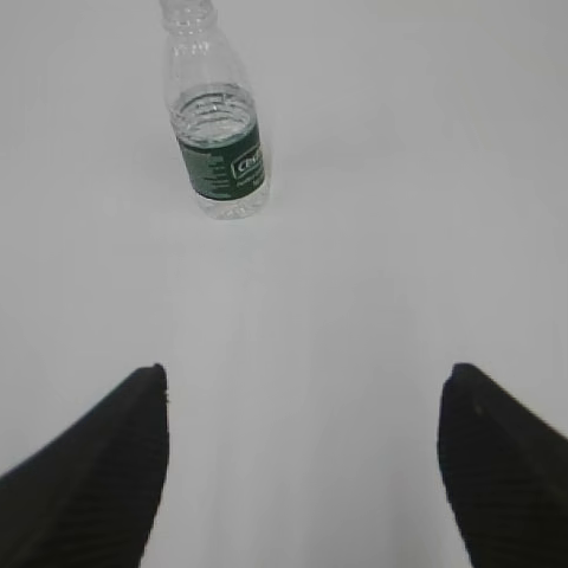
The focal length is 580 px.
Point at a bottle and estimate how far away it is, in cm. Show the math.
Position in the image: (208, 94)
Edge pixels: (171, 116), (252, 97)
Size in the image = √((252 − 171)² + (116 − 97)²) = 83 px
Real size ≈ 5.6 cm
Depth = focal length × real size / size in the image = 580 × 5.6 / 83 = 39.1 cm
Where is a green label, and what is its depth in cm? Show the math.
Position in the image: (224, 172)
Edge pixels: (188, 173), (261, 158)
Size in the image = √((261 − 188)² + (173 − 158)²) = 75 px
Real size ≈ 5.4 cm
Depth = focal length × real size / size in the image = 580 × 5.4 / 75 = 41.8 cm
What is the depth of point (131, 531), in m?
0.093
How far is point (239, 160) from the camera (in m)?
0.410
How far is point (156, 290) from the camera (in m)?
0.428
